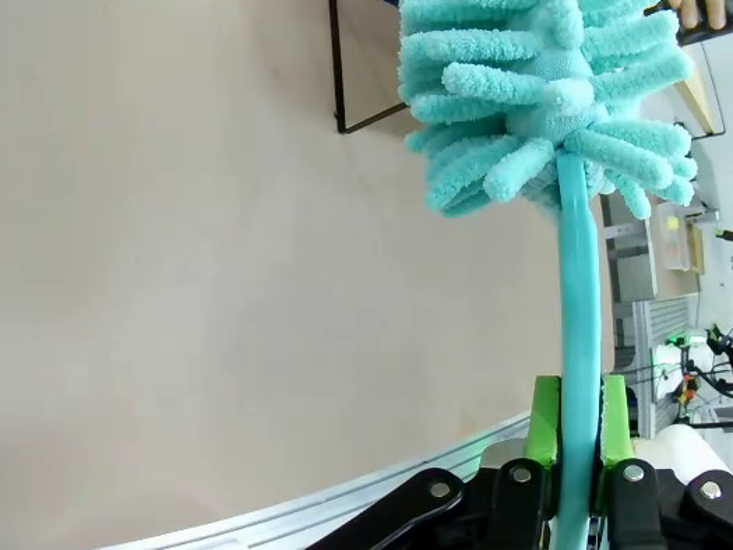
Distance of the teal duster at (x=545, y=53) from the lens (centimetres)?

11.7 cm

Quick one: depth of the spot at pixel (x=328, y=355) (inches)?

22.8 in

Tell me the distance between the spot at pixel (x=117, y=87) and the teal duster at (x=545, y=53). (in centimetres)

39.1 cm

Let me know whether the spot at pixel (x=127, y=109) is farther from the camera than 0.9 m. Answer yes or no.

no

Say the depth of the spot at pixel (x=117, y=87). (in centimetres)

38.4 cm

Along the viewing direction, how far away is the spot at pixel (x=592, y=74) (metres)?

0.120 m

